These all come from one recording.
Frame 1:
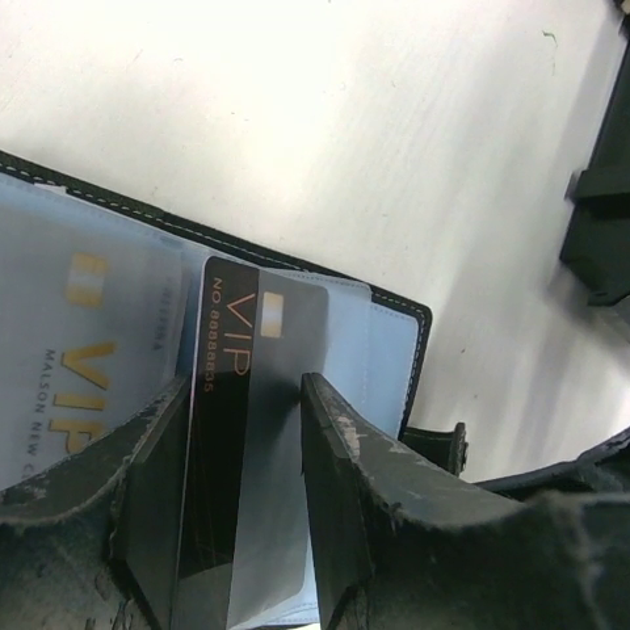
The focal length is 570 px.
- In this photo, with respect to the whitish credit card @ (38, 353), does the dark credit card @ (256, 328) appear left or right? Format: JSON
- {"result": "right"}
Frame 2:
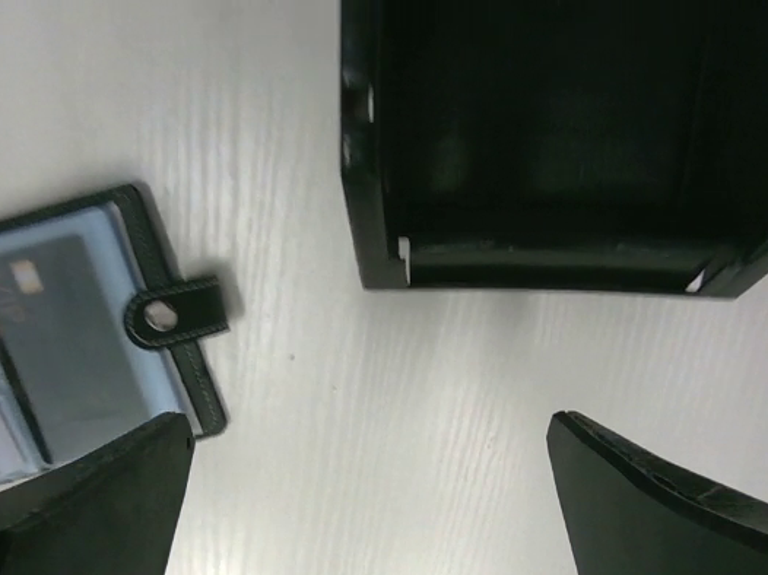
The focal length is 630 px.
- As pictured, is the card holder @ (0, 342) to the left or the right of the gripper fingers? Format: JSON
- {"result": "left"}
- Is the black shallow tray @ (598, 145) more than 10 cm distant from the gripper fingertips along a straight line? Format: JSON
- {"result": true}
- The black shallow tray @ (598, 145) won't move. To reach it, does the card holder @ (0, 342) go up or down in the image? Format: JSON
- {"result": "up"}
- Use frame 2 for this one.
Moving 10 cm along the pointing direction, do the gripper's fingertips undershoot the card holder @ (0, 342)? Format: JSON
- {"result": false}
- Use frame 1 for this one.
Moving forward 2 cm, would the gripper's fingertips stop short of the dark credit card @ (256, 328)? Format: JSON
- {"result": false}
